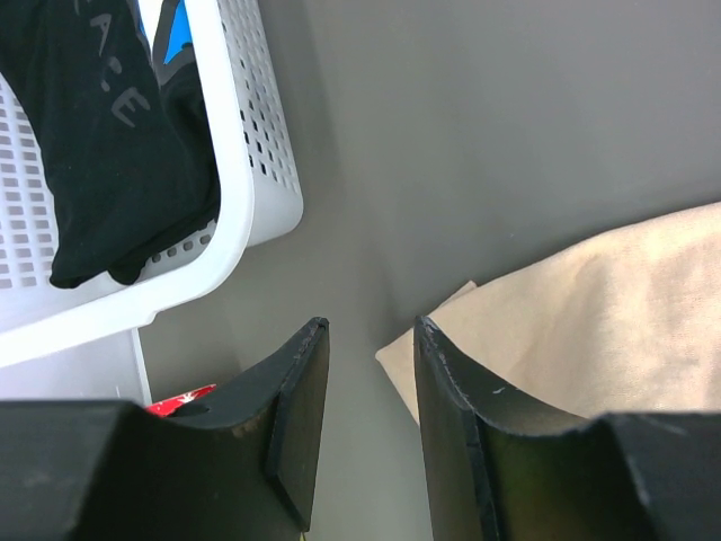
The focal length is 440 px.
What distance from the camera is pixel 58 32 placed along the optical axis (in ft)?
0.947

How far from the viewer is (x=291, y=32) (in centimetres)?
26.8

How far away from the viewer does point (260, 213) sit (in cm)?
19.7

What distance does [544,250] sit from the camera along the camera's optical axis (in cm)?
21.3

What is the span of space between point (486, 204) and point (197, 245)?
7.33 inches

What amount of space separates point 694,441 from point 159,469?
45 mm

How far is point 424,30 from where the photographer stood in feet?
0.772

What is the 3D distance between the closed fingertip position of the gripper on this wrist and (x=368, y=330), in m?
0.102

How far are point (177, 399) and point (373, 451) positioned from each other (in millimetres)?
115

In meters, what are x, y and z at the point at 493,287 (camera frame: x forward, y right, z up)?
(0.207, 0.060, -0.008)

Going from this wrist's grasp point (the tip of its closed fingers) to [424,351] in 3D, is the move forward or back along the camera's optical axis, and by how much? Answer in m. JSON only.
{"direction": "back", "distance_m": 0.034}

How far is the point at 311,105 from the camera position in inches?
10.34

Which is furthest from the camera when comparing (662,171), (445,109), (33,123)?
(33,123)

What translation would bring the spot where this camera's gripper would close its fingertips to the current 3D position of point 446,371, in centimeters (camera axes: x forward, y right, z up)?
(-5.4, 1.6, -0.3)

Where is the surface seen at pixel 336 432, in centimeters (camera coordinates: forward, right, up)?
(25.9, -1.8, -9.5)

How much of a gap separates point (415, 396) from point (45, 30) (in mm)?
337

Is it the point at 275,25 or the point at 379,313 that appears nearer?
the point at 379,313

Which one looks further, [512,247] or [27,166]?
[27,166]

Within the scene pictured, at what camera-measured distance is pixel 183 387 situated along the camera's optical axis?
30.5cm

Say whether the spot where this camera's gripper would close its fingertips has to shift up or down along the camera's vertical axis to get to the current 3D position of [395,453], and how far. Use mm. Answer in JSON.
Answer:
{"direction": "down", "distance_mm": 83}

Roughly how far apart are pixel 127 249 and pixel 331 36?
17.7cm

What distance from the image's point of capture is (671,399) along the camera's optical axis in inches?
6.90

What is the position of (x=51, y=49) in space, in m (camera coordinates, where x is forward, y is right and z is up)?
(0.292, -0.212, 0.149)

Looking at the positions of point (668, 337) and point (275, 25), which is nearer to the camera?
point (668, 337)

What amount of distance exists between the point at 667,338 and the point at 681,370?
0.045 ft

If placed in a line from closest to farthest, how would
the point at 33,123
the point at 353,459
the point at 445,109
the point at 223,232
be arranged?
the point at 223,232 < the point at 445,109 < the point at 353,459 < the point at 33,123

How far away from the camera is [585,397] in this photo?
0.622 feet
